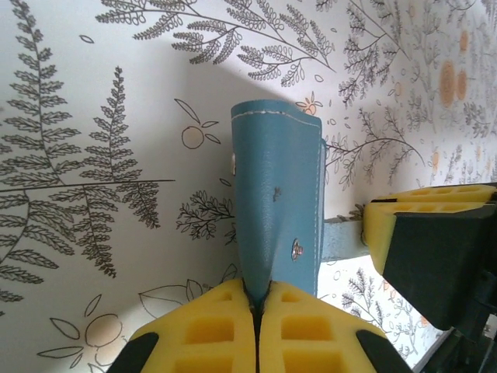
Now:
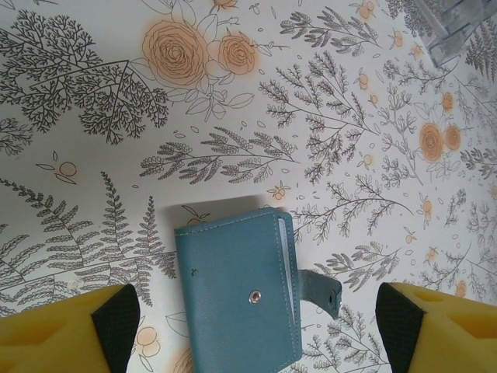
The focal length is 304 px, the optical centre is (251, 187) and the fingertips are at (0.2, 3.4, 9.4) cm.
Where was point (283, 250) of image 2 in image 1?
[319, 186]
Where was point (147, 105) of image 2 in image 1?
out of view
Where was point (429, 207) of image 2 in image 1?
[436, 159]
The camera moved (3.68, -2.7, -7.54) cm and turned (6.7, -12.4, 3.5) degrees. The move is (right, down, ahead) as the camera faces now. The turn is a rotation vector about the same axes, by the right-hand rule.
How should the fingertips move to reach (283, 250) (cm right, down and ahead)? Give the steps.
Same point in image 1: (319, 186)
Lens distortion: small
Without the rotation = (319, 186) rotated by (-6.7, 12.4, -3.5) degrees = (394, 216)
Parallax in x = 394 − 283 = 111 px
Pixels from centre = 394 − 251 = 143 px
Depth = (focal length × move right − pixels from centre × move ahead) / parallax = (304 × 3.68 − 143 × (-7.54)) / 111 = (1118.72 − (-1078.22)) / 111 = 2196.94 / 111 = 19.8 cm
Right of the camera = (x − centre x) × depth / focal length = (283 − 251) × 19.8 / 304 = 2.1 cm
Down from the camera = (y − centre y) × depth / focal length = (250 − 187) × 19.8 / 304 = 4.1 cm
Offset = (right, down, depth) − fingertips = (2.1, 4.1, 19.8) − (0.2, 3.4, 9.4) = (1.9, 0.7, 10.4) cm
Would closing now pinch that exact spot? no
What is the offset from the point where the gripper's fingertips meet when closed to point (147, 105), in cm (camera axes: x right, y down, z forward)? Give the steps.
Same point in image 1: out of view, so can't triangulate
Depth by eye ≈ 17.2 cm
Right of the camera = (x − centre x) × depth / focal length = (147 − 251) × 17.2 / 304 = -5.9 cm
Down from the camera = (y − centre y) × depth / focal length = (105 − 187) × 17.2 / 304 = -4.6 cm
Offset = (right, down, depth) − fingertips = (-5.9, -4.6, 17.2) − (0.2, 3.4, 9.4) = (-6.1, -8.0, 7.8) cm
Would closing now pinch that exact spot? no
